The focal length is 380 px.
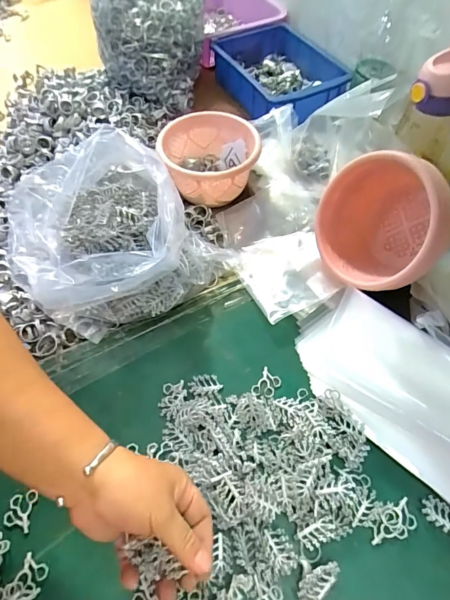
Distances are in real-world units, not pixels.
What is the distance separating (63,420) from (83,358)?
0.183m

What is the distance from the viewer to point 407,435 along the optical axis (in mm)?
390

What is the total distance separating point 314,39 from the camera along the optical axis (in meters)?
0.702

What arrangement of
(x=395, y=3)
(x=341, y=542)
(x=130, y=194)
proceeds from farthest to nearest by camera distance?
1. (x=395, y=3)
2. (x=130, y=194)
3. (x=341, y=542)

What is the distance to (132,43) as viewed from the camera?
67.3cm

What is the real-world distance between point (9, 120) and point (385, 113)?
0.678 m

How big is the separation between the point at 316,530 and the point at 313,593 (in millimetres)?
46

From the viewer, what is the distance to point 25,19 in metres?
1.121

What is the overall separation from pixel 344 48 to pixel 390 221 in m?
0.412

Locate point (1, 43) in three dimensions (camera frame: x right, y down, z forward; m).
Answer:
(-0.611, -0.702, 1.046)

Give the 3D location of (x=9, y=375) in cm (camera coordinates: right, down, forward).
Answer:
(-15.1, 5.3, 26.9)

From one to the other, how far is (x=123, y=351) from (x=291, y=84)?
61.8cm

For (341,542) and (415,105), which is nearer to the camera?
(341,542)

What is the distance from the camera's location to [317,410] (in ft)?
1.341

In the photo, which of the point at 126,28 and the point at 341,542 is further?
the point at 126,28

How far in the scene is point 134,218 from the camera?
42.1cm

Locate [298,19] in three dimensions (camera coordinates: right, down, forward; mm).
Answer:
(137, -522, 712)

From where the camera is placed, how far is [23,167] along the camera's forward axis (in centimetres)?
60.6

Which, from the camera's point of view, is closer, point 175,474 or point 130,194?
point 175,474

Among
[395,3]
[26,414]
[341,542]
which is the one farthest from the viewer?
[395,3]

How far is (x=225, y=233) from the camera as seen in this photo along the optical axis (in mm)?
553

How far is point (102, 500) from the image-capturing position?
0.267 meters

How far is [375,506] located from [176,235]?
33.1 centimetres
